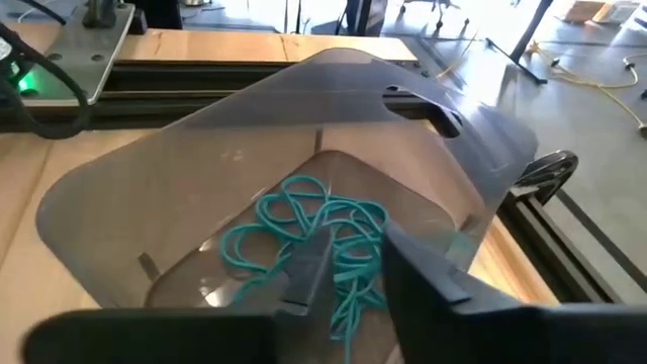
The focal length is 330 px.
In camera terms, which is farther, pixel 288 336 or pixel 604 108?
pixel 604 108

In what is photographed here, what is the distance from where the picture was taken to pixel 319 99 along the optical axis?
0.220 metres

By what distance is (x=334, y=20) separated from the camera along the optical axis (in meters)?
2.571

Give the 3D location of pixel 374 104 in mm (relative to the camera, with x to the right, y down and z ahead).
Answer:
(32, -57, 237)

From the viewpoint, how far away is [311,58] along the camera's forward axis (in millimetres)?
195

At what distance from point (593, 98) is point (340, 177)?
303.8cm

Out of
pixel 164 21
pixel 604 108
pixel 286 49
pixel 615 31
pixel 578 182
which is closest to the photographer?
pixel 286 49

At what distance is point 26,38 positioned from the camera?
11.95 inches

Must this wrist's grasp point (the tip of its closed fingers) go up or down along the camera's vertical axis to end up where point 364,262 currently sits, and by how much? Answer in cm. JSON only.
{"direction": "down", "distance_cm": 2.4}

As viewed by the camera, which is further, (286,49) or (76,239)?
(286,49)

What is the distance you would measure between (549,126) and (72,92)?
246.3cm

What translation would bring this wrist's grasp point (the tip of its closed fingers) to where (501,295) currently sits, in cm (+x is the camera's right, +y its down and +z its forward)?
(2.2, 0.3, -4.7)

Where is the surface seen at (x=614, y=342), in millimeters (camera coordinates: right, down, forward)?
(31, 17, 35)

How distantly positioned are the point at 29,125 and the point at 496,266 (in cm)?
32.8

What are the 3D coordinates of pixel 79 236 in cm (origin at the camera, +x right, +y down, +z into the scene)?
(-8.9, 1.9, 11.5)

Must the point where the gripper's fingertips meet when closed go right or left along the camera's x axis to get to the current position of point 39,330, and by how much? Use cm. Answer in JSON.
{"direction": "left", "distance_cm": 4.2}

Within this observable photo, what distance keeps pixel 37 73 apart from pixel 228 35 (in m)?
0.193

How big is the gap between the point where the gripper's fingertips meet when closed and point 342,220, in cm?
9.0

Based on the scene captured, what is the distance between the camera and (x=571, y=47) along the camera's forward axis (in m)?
3.125

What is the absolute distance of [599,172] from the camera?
1.802 meters

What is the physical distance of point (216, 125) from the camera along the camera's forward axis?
0.541 ft

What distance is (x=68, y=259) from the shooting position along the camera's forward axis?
11.1 centimetres

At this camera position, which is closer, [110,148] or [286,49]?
[110,148]

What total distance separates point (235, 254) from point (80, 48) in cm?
24.5

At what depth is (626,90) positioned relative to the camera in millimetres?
2629

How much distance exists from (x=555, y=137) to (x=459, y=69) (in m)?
0.873

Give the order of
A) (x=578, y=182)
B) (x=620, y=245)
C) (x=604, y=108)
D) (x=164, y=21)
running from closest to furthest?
(x=164, y=21), (x=620, y=245), (x=578, y=182), (x=604, y=108)
